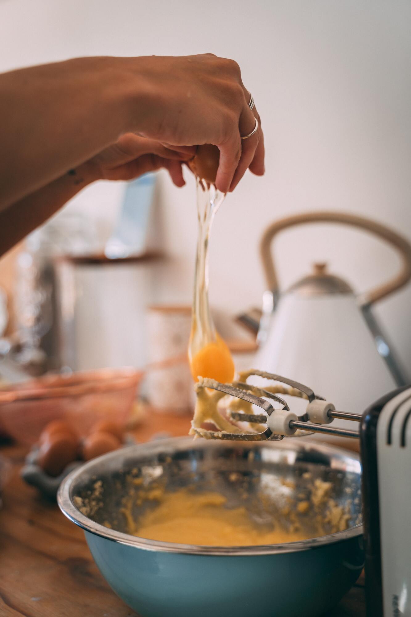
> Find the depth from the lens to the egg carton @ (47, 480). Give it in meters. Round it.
Estimated at 1.04m.
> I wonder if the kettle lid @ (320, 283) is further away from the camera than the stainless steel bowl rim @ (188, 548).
Yes
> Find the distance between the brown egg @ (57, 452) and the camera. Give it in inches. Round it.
The brown egg @ (57, 452) sits about 42in away.
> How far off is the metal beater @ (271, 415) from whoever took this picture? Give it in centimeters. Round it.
I'd estimate 72cm.
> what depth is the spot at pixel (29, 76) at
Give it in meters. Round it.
Around 0.67m.
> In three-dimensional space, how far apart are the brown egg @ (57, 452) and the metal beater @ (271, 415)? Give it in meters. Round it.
Approximately 0.44m.
